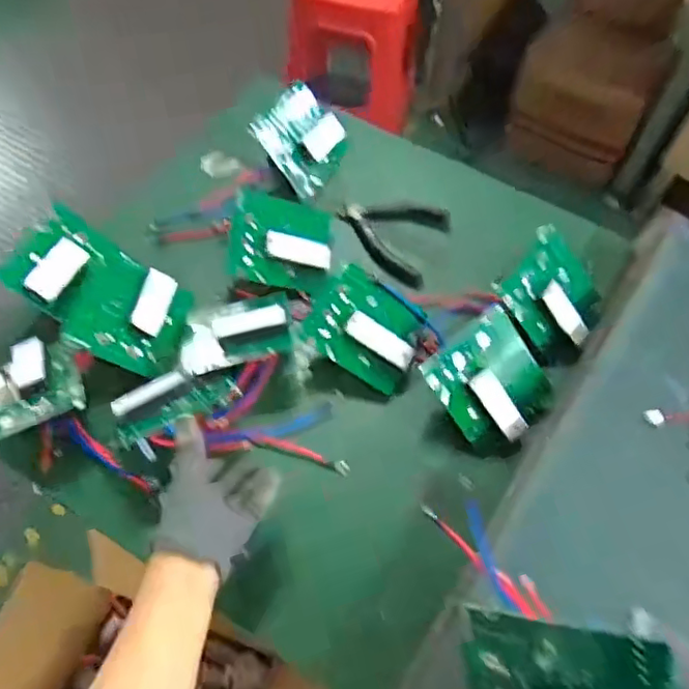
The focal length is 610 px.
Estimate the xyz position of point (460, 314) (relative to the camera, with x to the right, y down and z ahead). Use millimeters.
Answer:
(147, -37, 773)

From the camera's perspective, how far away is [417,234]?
0.876 m

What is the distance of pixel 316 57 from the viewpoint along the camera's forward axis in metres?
1.636

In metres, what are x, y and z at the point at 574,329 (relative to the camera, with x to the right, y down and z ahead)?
(0.280, -0.017, 0.742)

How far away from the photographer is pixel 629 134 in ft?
5.559

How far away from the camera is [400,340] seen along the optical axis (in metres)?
0.715

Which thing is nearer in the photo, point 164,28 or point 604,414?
point 604,414

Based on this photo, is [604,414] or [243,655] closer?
[604,414]

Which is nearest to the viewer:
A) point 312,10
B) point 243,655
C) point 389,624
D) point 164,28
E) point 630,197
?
point 389,624

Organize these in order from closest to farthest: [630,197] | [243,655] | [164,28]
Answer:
[243,655] < [630,197] < [164,28]

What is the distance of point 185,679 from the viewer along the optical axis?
0.401 meters

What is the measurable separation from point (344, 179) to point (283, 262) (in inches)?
7.58

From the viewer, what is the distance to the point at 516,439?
2.250ft

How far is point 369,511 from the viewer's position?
0.669m

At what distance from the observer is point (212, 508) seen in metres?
0.538

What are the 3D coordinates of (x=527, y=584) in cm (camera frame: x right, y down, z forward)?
(14.5, 19.0, 47.5)

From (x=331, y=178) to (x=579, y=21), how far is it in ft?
4.523

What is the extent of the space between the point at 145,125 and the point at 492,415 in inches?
84.10

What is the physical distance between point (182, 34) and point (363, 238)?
1.815m

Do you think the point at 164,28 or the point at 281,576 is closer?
the point at 281,576

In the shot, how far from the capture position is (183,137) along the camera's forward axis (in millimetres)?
2359

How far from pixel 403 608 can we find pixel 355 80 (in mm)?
1418

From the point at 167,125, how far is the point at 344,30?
3.349ft
